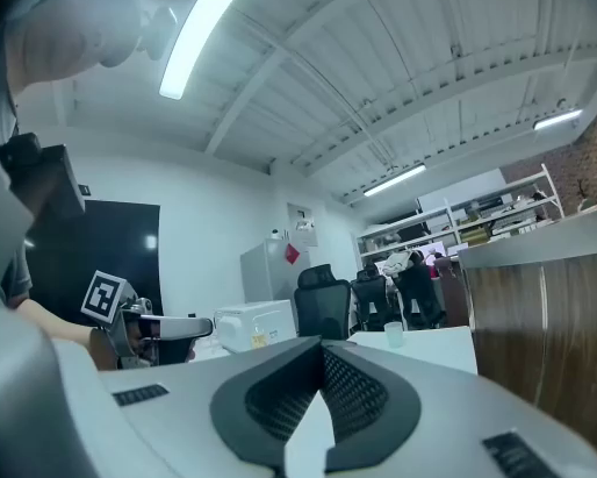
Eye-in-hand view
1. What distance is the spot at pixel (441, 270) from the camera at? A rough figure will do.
The depth is 0.7 meters.
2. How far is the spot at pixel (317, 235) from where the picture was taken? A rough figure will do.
2.6 meters, roughly.
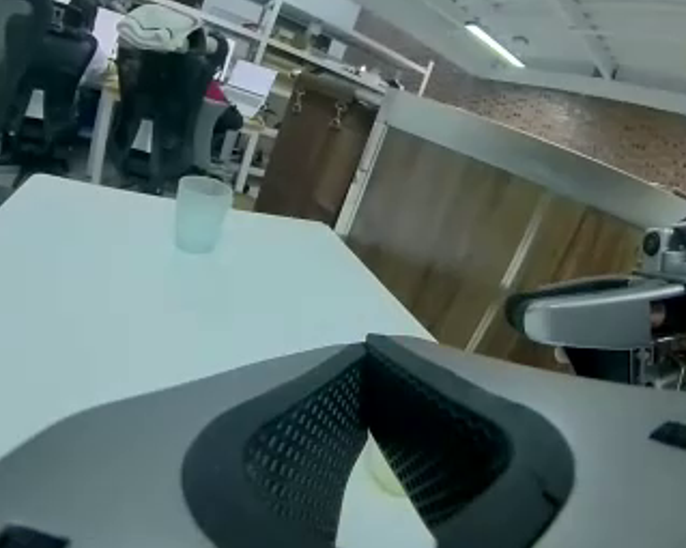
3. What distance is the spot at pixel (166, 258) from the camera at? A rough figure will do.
The depth is 0.4 meters.
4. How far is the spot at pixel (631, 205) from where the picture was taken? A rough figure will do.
0.4 meters, roughly.
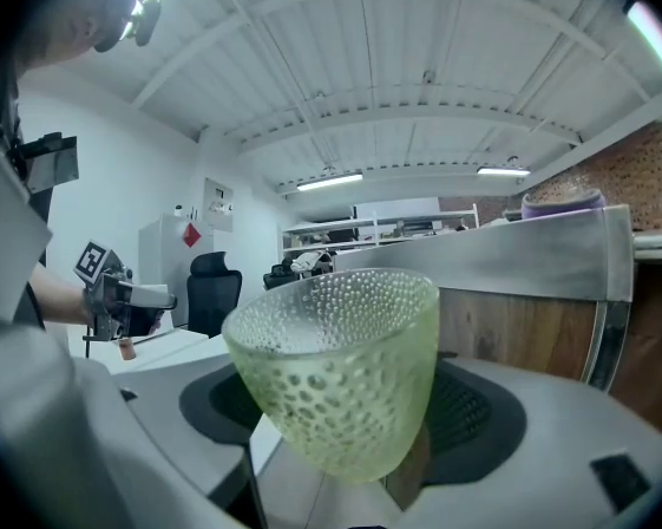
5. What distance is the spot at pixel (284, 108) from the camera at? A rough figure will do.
The depth is 1.7 meters.
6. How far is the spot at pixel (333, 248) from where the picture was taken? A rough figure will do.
3.3 meters, roughly.
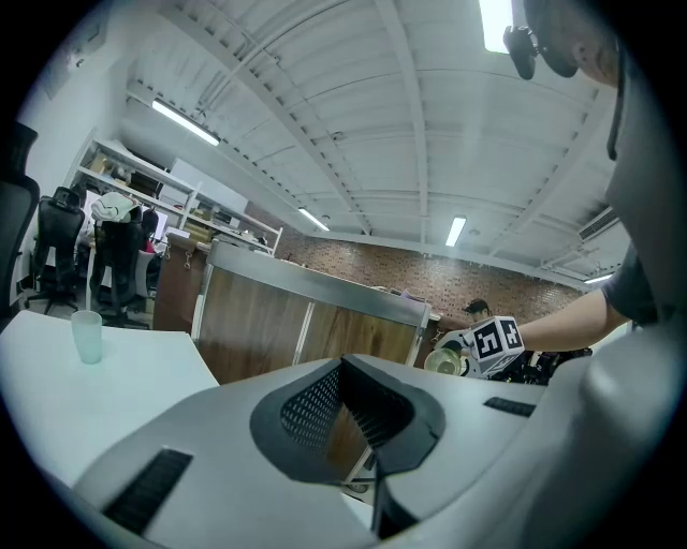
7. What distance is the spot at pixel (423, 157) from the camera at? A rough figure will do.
The depth is 1.5 meters.
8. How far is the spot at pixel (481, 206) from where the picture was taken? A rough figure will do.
2.1 meters, roughly.
